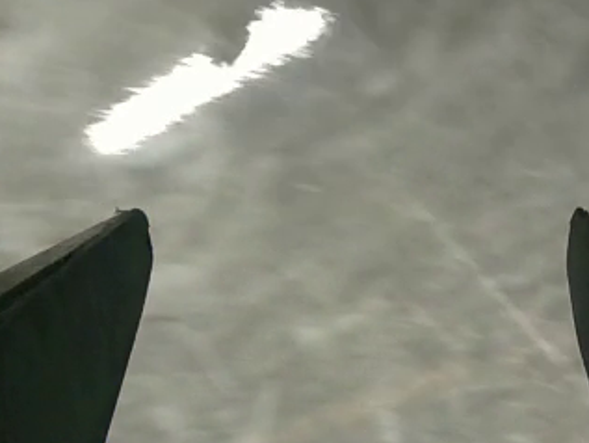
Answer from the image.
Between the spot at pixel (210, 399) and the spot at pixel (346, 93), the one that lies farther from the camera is the spot at pixel (210, 399).
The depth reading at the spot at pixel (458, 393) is 24 cm.
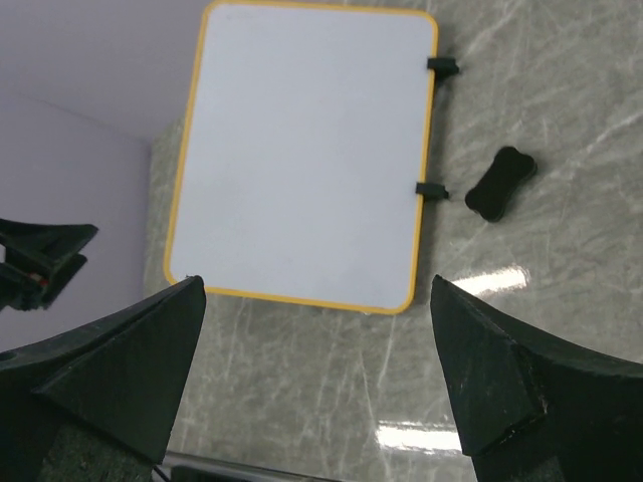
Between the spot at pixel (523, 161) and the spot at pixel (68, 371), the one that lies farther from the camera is the spot at pixel (523, 161).
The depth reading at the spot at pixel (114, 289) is 86 cm.
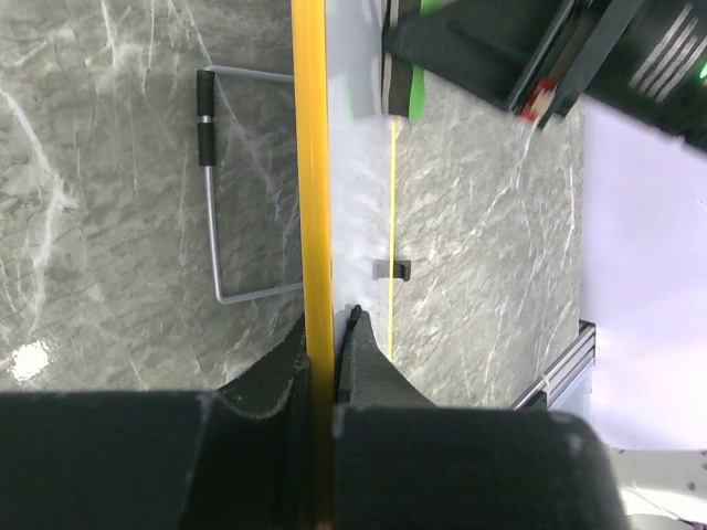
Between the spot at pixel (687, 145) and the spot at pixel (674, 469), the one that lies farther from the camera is the spot at pixel (674, 469).
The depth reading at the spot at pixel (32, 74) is 21 cm.
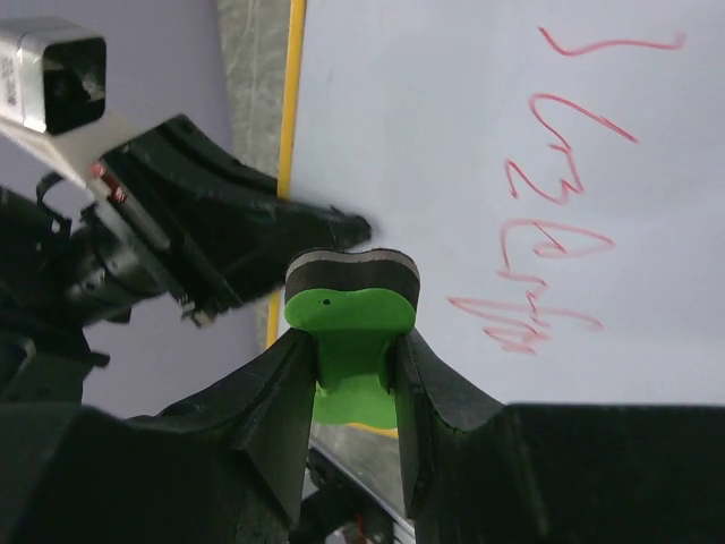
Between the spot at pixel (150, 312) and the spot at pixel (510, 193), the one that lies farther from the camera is the spot at pixel (150, 312).
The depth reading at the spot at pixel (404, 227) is 23 cm.
